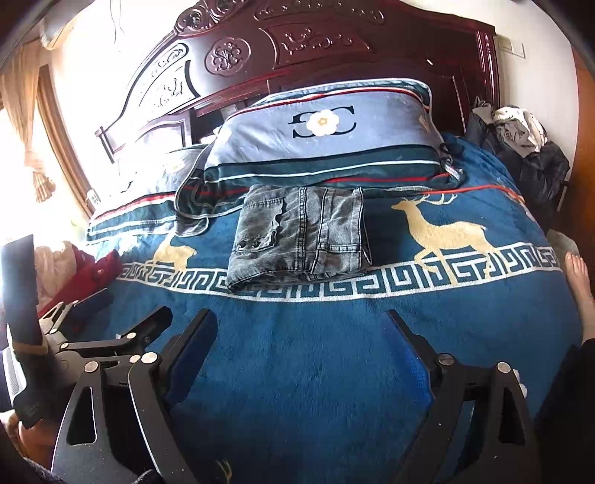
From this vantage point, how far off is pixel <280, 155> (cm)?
about 55cm
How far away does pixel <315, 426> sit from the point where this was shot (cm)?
about 19cm
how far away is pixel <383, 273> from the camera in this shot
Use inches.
about 13in
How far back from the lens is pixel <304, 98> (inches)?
about 23in
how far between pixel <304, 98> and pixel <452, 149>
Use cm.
about 45cm
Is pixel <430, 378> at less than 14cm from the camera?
yes
